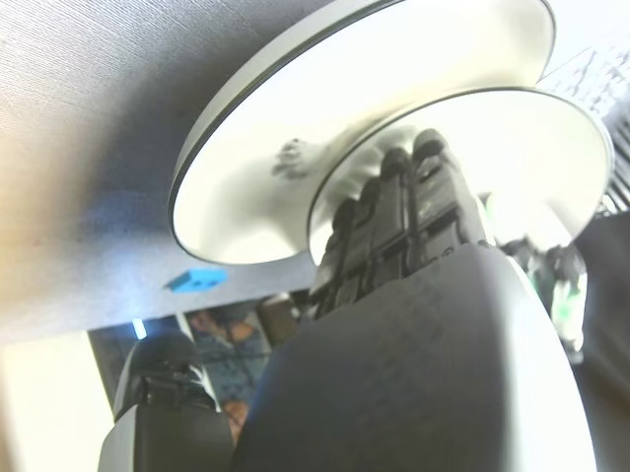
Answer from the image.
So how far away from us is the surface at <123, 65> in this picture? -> 9.6 centimetres
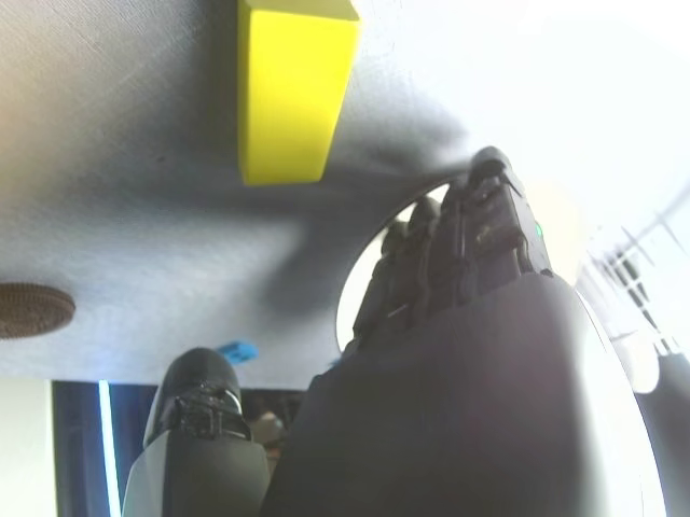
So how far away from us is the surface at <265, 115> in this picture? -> 10.3 centimetres
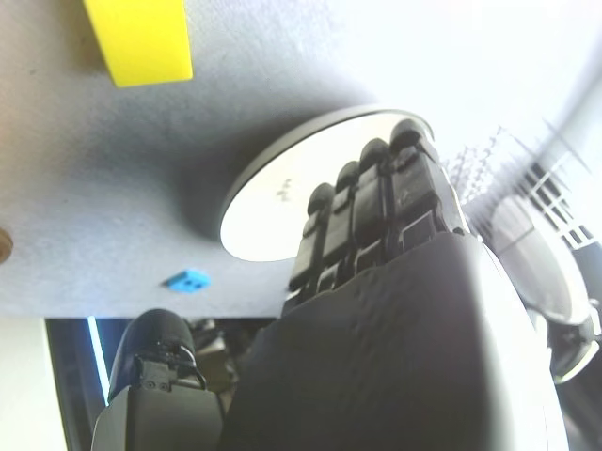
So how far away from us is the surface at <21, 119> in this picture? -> 12.0 centimetres
